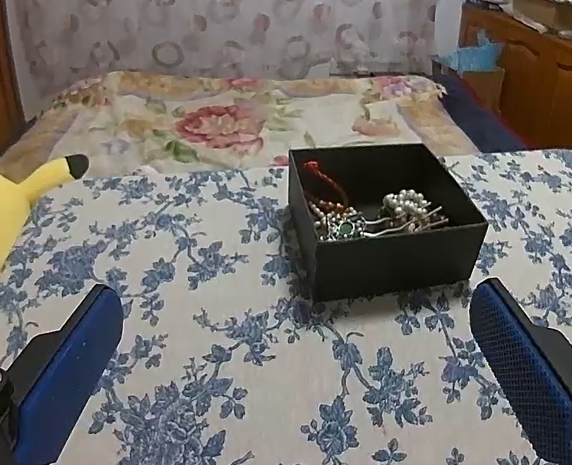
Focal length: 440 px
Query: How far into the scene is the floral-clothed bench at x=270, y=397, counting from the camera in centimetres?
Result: 25.0 cm
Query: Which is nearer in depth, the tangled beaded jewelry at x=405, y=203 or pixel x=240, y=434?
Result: pixel x=240, y=434
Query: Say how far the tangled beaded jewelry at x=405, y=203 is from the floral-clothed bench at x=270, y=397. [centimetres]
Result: 18.4 cm
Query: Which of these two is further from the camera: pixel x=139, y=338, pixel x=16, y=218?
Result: pixel x=16, y=218
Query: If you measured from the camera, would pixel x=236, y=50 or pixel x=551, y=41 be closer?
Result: pixel x=551, y=41
